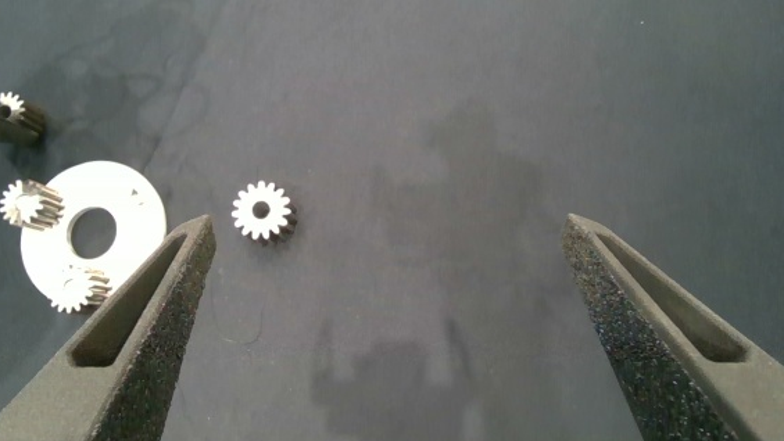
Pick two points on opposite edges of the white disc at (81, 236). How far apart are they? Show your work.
Physical size ~ 14.0 cm
Edge pixels: (36, 285), (141, 174)
Size in pixels = sqrt((141 - 36)**2 + (285 - 174)**2) = 153 px
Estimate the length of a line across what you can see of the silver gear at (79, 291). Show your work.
Physical size ~ 3.5 cm
Edge pixels: (77, 311), (83, 270)
Size in pixels = sqrt((83 - 77)**2 + (311 - 270)**2) = 41 px
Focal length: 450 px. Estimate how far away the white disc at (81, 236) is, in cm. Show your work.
Distance from the camera = focal length * physical size / size in pixels = 450 * 14.0 / 153 = 41.2 cm
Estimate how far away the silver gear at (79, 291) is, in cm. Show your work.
Distance from the camera = focal length * physical size / size in pixels = 450 * 3.5 / 41 = 38.4 cm
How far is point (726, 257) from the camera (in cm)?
36.7
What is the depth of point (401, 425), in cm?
36.9
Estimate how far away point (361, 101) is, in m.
0.419
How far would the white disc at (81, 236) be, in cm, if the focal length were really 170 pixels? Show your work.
Distance from the camera = focal length * physical size / size in pixels = 170 * 14.0 / 153 = 15.6 cm
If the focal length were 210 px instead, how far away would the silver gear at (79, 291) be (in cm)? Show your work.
Distance from the camera = focal length * physical size / size in pixels = 210 * 3.5 / 41 = 17.9 cm
